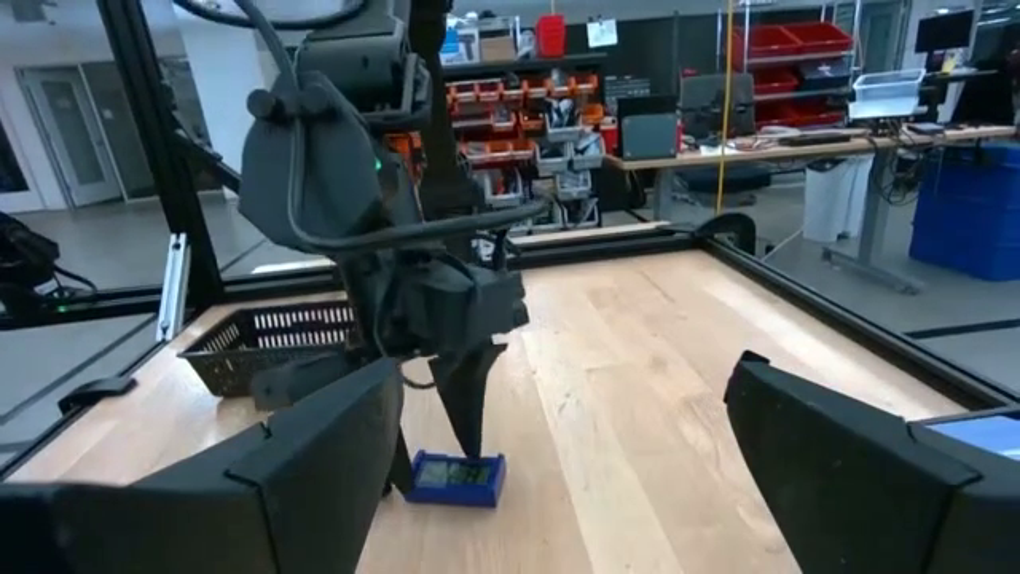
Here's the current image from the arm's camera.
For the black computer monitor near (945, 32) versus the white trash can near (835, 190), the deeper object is the black computer monitor.
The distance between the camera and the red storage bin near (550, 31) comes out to 2128 millimetres.
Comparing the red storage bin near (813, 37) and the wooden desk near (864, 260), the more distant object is the red storage bin.
